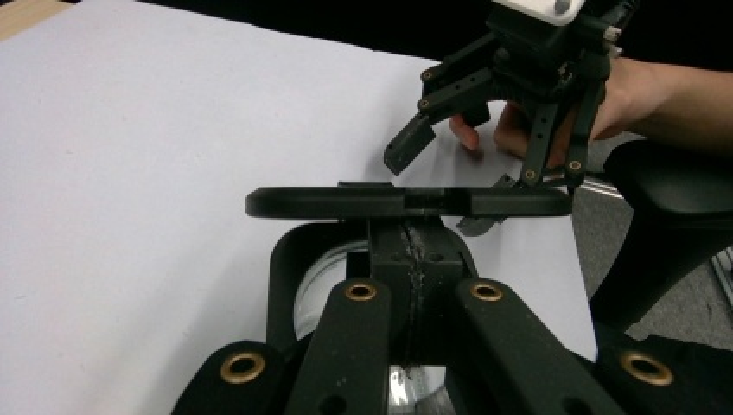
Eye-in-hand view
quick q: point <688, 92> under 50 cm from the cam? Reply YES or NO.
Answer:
YES.
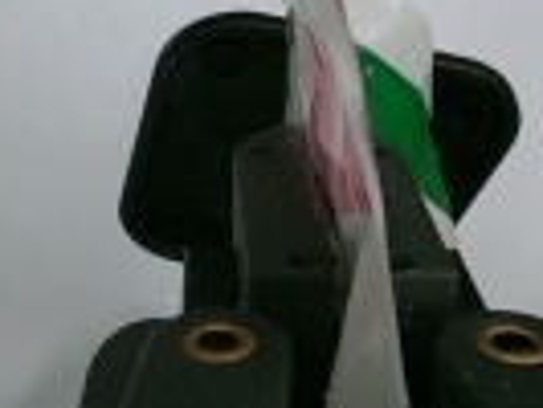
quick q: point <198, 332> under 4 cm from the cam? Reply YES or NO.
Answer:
NO.
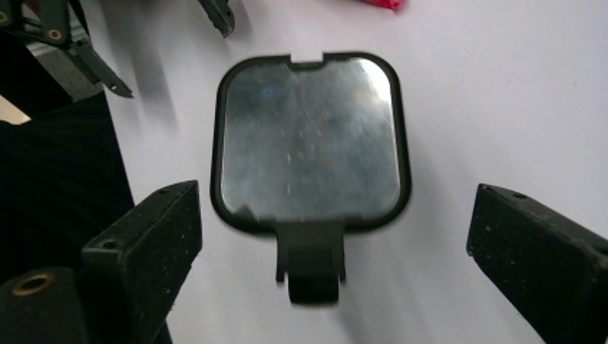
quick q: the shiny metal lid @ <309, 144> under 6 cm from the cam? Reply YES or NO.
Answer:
NO.
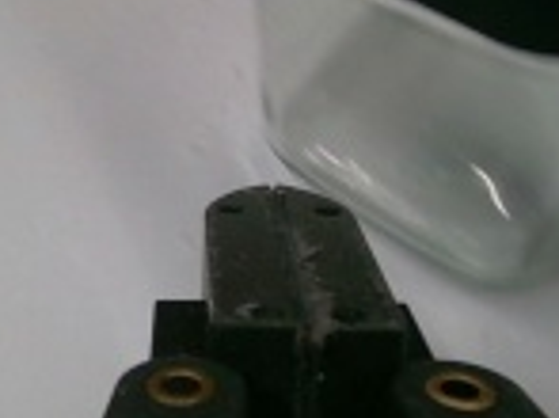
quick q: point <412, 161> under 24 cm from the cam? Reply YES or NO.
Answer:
YES.
